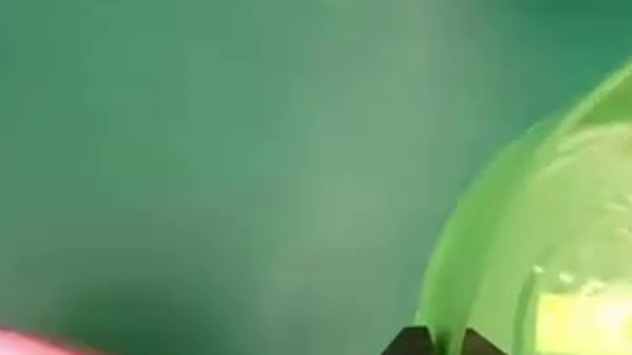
Depth to the point at [188, 149], please.
Answer:
27 centimeters
Give me the range from the camera to the point at [407, 175].
Answer:
25 centimeters
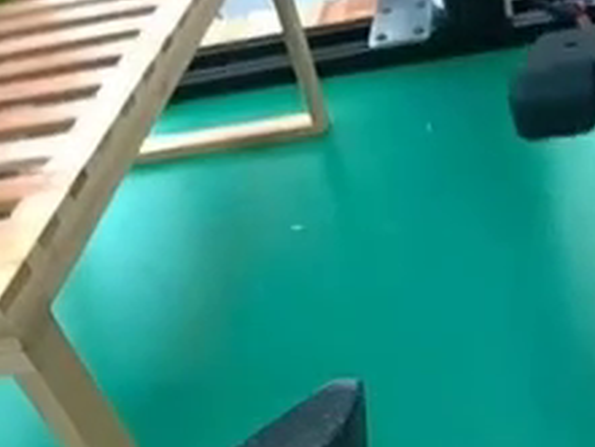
Depth to the point at [348, 434], please.
Answer:
9 centimeters
Give me the range from the camera to the point at [289, 281].
Answer:
51 centimeters
